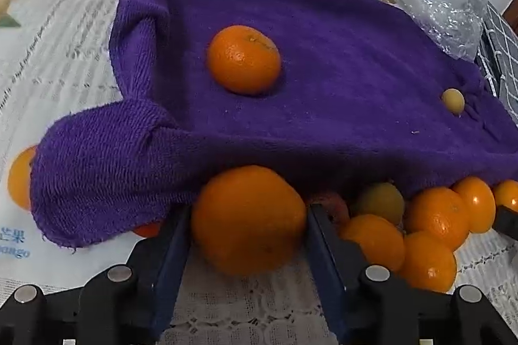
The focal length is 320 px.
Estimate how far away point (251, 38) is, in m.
0.171
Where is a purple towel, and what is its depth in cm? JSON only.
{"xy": [330, 91], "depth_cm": 21.5}
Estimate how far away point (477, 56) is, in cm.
35.9
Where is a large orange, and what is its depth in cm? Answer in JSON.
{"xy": [249, 239], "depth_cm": 9.8}
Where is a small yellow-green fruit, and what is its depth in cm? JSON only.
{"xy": [452, 100], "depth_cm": 24.6}
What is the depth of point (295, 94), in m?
0.199
